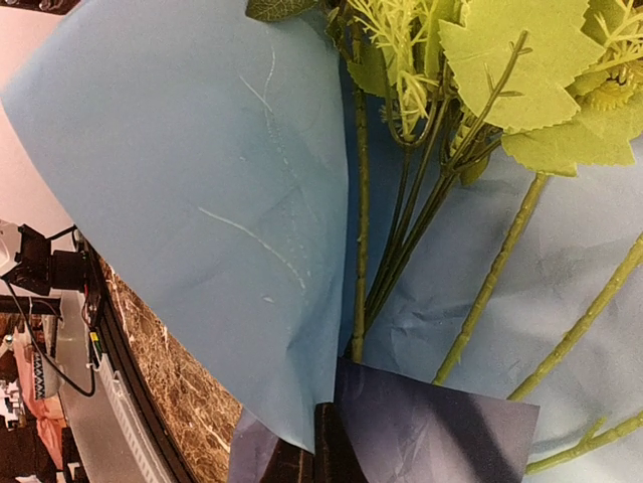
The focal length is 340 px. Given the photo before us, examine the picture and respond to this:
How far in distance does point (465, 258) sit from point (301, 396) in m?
0.093

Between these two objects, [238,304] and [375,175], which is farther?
[375,175]

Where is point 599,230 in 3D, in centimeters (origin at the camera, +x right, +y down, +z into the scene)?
(11.2, -0.4, 10.2)

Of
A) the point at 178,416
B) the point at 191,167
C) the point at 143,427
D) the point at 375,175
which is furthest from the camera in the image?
the point at 143,427

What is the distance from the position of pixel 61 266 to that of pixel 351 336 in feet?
1.583

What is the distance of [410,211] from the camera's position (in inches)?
5.67

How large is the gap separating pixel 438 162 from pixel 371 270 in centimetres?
5.9

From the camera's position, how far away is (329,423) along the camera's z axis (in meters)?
0.079

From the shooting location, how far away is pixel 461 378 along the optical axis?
132 mm

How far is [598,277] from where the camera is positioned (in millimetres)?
101

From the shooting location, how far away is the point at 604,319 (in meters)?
0.097

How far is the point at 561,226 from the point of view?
4.42 inches

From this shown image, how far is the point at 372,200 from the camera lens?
16.7cm

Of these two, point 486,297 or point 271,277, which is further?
point 486,297

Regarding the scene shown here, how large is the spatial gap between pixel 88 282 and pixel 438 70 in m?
0.538

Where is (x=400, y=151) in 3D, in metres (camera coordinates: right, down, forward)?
(0.043, -0.044, 0.160)

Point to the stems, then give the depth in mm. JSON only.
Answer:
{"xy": [402, 231], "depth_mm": 144}

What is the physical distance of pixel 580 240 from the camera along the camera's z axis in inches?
4.20
